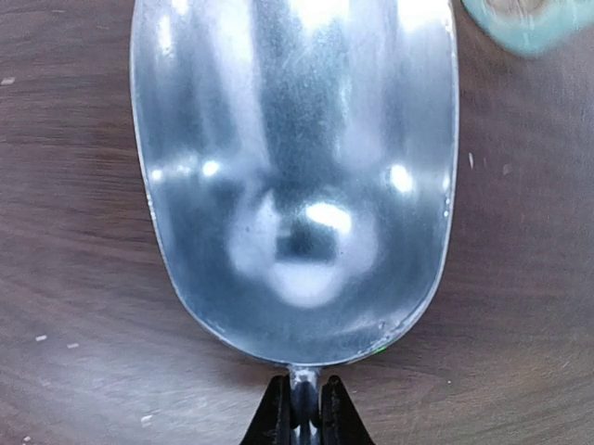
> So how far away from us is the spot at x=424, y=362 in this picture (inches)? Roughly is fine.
5 inches.
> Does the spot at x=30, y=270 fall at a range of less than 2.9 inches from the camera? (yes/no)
No.
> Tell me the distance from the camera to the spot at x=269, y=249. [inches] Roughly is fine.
4 inches.
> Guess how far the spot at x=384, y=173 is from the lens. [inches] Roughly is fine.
5 inches.
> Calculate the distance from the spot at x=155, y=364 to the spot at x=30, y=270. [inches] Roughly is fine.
3 inches.
